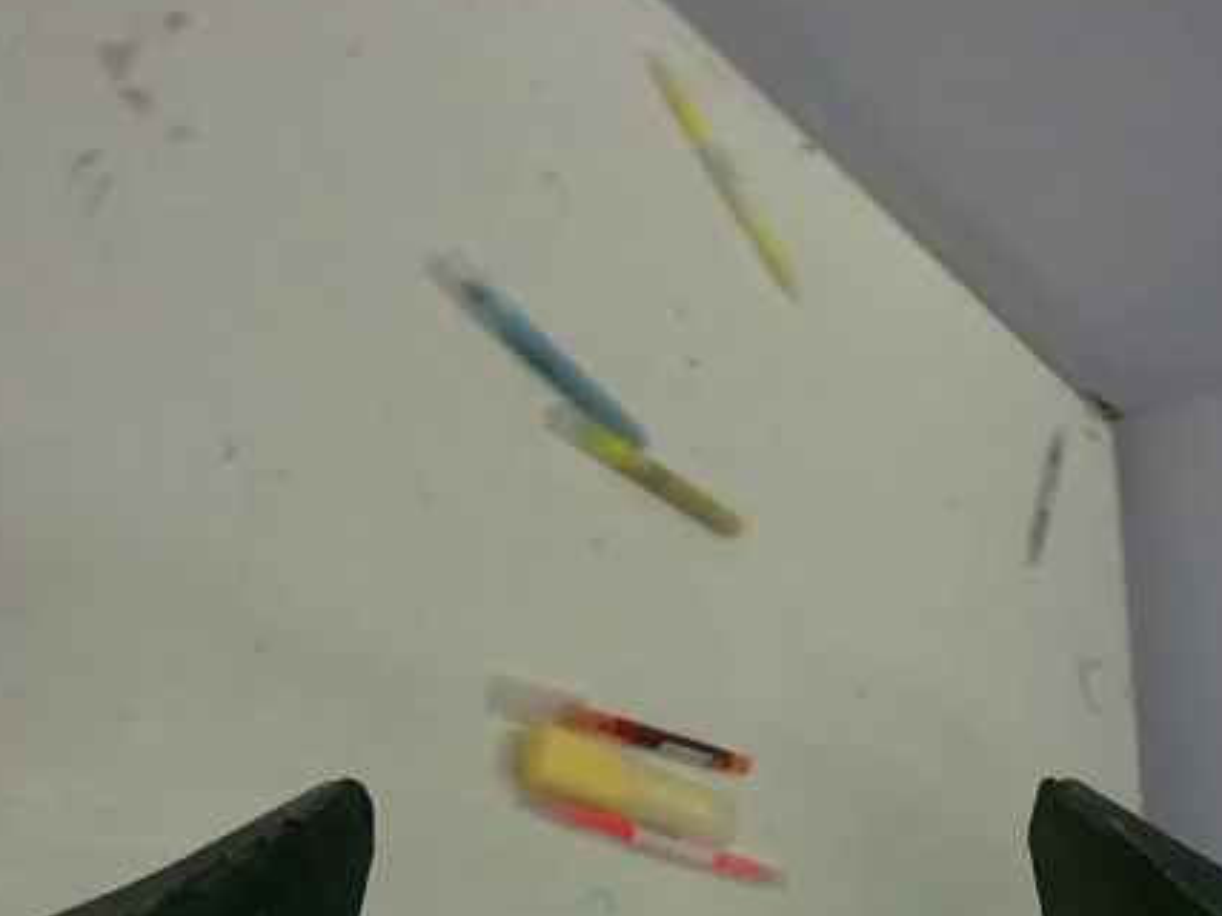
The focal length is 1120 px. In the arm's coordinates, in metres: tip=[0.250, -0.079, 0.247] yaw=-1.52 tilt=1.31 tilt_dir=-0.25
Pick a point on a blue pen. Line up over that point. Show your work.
Blue pen: at (536, 350)
Where the gripper would land: (63, 895)
Gap right in the image ≈ 0.136 m
Gap up in the image ≈ 0.231 m
Image right, in the arm's axes = (cos(yaw), sin(yaw)) = (cos(-1.52), sin(-1.52)) = (0.051, -0.999)
Image up, in the arm's axes = (-sin(yaw), cos(yaw)) = (0.999, 0.051)
Move = gap right × image right + gap up × image up = 0.136 × (0.051, -0.999) + 0.231 × (0.999, 0.051) = (0.238, -0.124) m
Goal = tip + move = (0.250, -0.079) + (0.238, -0.124) = (0.488, -0.203) m
Length of the move = √(0.238² + (-0.124)²) = 0.268 m
Lined up before moving (within 0.02 m)? 0.268 ≥ 0.02, so no
